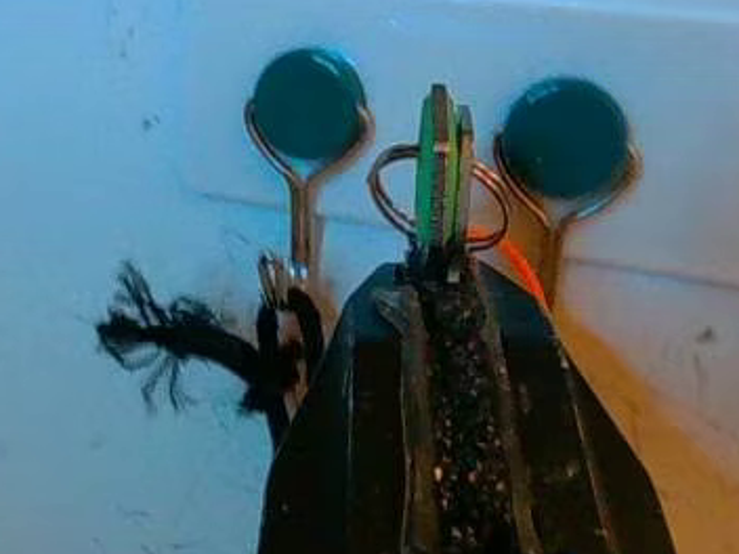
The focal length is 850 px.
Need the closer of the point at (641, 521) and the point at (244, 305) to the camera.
The point at (641, 521).

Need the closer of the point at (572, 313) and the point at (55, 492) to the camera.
The point at (572, 313).

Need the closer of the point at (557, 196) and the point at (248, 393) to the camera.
The point at (557, 196).

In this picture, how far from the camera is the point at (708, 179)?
0.130 m.

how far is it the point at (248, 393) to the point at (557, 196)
0.066 m.

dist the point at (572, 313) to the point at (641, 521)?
0.071 m.

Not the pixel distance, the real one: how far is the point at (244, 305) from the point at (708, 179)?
0.081 m.

